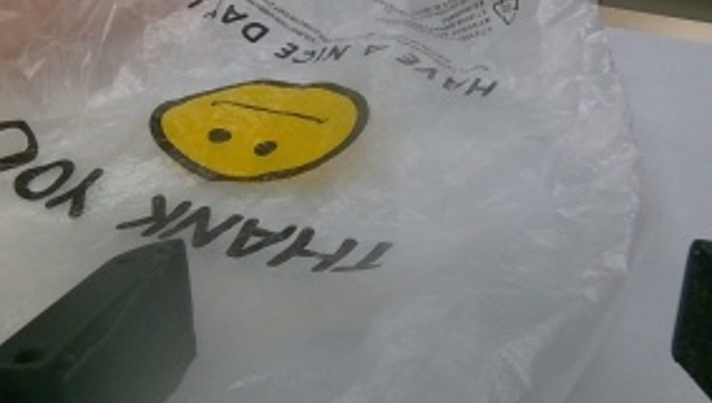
nearest to cam (pixel [449, 124]|pixel [486, 270]): pixel [486, 270]
farther of pixel [708, 343] and pixel [202, 368]: pixel [202, 368]
distance from camera to pixel [625, 232] (metres): 0.212
